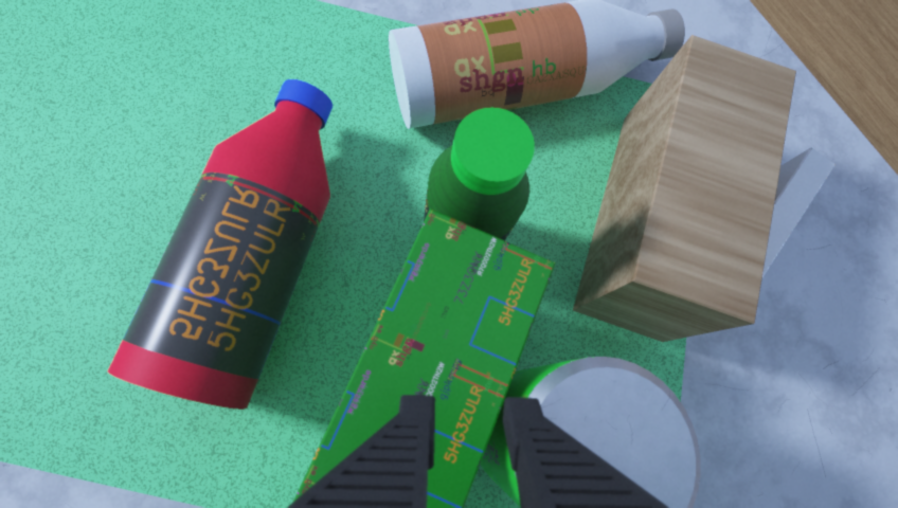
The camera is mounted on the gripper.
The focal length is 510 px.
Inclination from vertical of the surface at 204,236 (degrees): 80
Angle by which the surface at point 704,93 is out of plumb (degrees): 90
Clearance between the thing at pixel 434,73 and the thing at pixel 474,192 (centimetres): 4.8
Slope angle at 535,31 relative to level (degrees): 3
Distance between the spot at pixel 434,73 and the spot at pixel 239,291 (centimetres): 15.5
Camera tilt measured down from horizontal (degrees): 74
